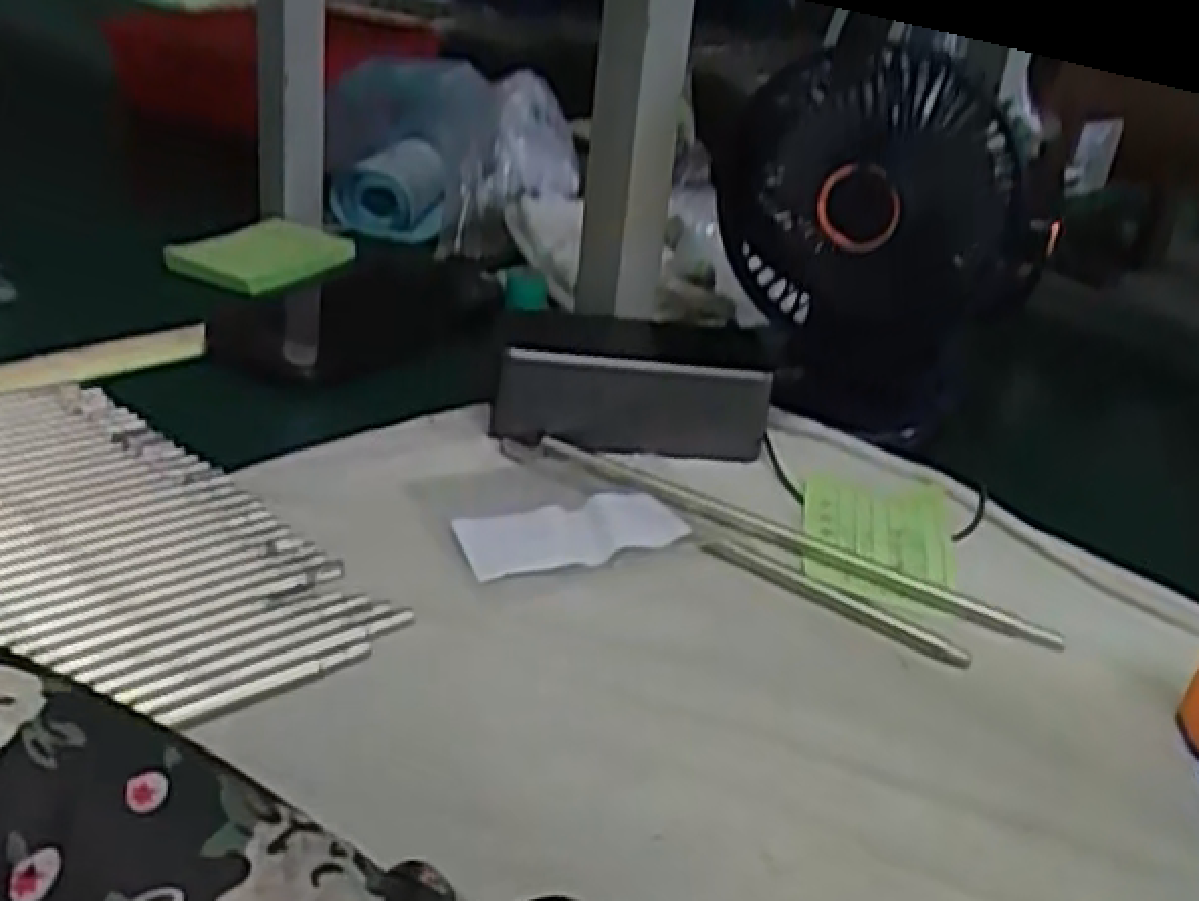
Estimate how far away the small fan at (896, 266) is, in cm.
61.0
